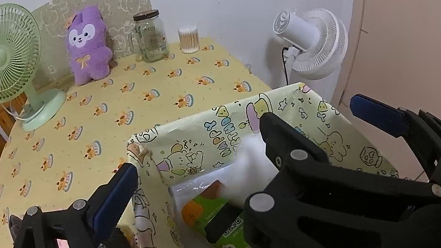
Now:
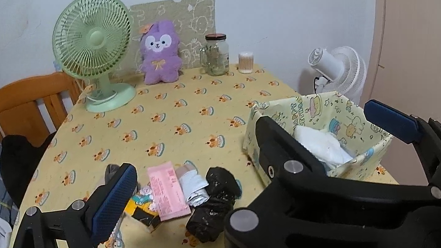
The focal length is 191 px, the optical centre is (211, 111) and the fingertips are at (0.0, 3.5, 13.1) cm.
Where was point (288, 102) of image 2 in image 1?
[199, 122]
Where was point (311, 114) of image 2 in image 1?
[252, 128]
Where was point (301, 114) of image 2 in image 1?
[232, 133]
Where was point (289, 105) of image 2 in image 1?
[201, 126]
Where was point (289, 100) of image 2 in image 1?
[201, 116]
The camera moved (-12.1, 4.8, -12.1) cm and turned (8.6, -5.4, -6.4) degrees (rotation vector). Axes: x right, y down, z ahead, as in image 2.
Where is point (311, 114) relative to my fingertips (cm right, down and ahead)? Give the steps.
Match in image 1: (252, 128)
Lens distortion: significant, but it mostly cancels in the depth
With the camera's turn undone = (252, 128) rotated by (-8.6, 5.4, 6.4) degrees = (269, 164)
Shift in y = 164 − 114 = 50 px
Pixels from centre = 164 − 111 = 53 px
Depth = (focal length × move down − pixels from centre × move ahead) / shift = (191 × 4.8 − 53 × (-12.1)) / 50 = (916.8 − (-641.3)) / 50 = 1558.1 / 50 = 31.2 cm
Right of the camera ≈ 18.1 cm
Down from the camera ≈ 0.5 cm
From the fingertips = (right, down, depth) − fingertips = (18.1, 0.5, 31.2) − (0.0, 3.5, 13.1) = (18.1, -3.0, 18.1) cm
Would closing now pinch that exact spot? no
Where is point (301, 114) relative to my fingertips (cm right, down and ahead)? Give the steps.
Match in image 1: (232, 133)
Lens distortion: too large to triangulate
Estimated depth ≈ 30.6 cm
Right of the camera ≈ 15.7 cm
Down from the camera ≈ 0.5 cm
From the fingertips = (right, down, depth) − fingertips = (15.7, 0.5, 30.6) − (0.0, 3.5, 13.1) = (15.7, -3.0, 17.5) cm
Would closing now pinch that exact spot? no
